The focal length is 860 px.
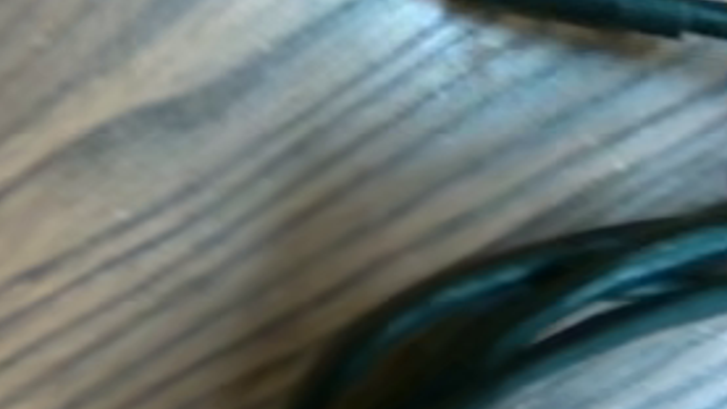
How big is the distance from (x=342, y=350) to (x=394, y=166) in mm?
29

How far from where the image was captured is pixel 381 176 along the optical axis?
0.132m

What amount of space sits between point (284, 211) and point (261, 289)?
13 millimetres

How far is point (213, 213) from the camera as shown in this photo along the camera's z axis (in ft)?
0.438

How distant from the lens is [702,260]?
0.120 m

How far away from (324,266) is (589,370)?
4.2 centimetres

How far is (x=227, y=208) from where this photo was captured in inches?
5.25

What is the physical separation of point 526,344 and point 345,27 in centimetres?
5.3

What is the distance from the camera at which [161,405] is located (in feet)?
0.445

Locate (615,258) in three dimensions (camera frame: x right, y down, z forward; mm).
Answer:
(33, 8, 122)

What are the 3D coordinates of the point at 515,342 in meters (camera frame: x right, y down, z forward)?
(0.021, 0.020, 0.124)

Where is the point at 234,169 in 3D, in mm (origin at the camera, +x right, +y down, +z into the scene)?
(-20, -5, 133)

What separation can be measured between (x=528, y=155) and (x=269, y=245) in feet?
0.133

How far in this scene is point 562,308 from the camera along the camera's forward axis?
0.403 ft

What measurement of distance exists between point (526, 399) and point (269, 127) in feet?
0.186

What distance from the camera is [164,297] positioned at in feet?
0.442

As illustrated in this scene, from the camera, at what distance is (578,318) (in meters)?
0.125

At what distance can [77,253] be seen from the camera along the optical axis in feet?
0.444
